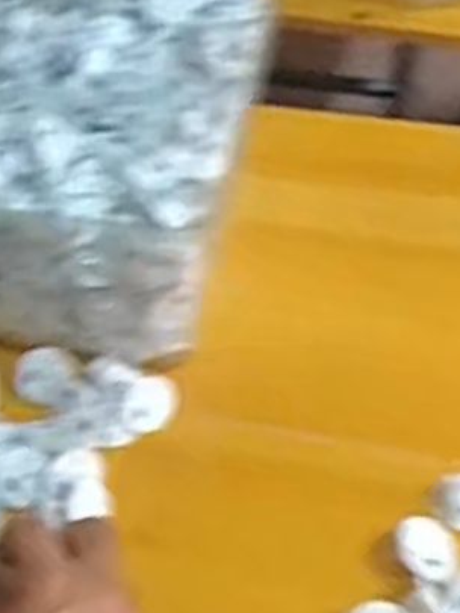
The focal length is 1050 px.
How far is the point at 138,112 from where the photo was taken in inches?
24.82

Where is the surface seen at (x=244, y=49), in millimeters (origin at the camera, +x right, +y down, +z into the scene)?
(9, -160, 650)

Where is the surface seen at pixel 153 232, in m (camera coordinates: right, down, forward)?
(-0.040, -0.039, 0.546)

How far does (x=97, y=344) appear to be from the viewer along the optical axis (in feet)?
2.096

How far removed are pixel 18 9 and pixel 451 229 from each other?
0.326 m

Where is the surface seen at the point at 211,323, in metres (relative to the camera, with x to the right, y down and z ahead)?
(-0.012, 0.010, 0.641)

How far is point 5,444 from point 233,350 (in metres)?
0.146

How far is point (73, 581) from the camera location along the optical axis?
1.626 feet

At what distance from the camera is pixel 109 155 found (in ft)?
1.979

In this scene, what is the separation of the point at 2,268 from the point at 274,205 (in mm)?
191

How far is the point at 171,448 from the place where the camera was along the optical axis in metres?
0.621

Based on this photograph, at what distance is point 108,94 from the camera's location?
0.632 m

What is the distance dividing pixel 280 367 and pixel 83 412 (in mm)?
121

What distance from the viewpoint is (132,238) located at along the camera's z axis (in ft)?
1.816

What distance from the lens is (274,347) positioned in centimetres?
64.5

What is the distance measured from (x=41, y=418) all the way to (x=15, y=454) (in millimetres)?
33

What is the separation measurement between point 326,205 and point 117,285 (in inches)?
7.25

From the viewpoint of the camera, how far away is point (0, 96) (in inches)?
24.40
